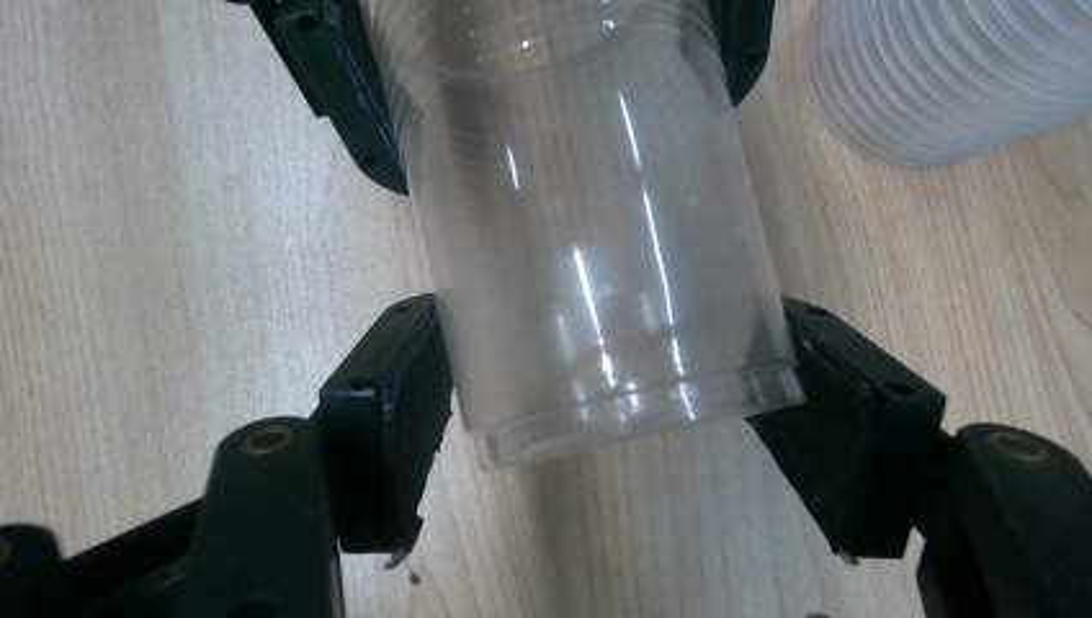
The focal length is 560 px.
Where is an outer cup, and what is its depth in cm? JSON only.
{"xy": [580, 191], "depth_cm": 7.0}
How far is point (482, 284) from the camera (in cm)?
9.1
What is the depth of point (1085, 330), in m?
0.178
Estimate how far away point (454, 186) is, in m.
0.093
